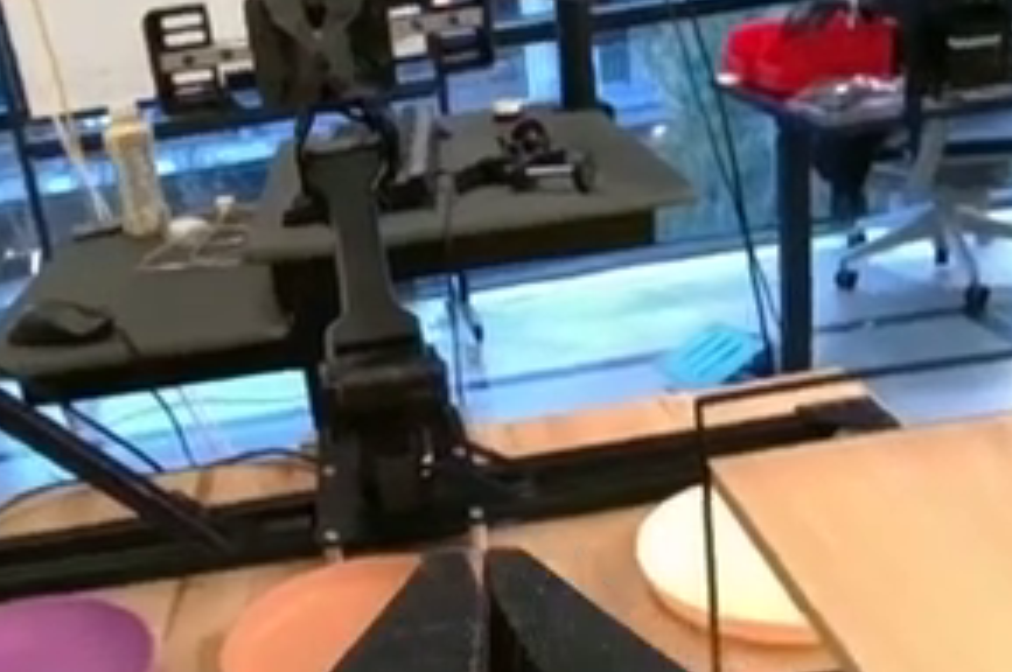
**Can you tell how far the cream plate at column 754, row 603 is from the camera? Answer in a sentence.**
The depth is 70.3 cm.

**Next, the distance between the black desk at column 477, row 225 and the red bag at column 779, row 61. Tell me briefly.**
Looks like 167.6 cm.

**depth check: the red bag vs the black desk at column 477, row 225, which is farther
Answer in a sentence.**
The red bag lies farther out.

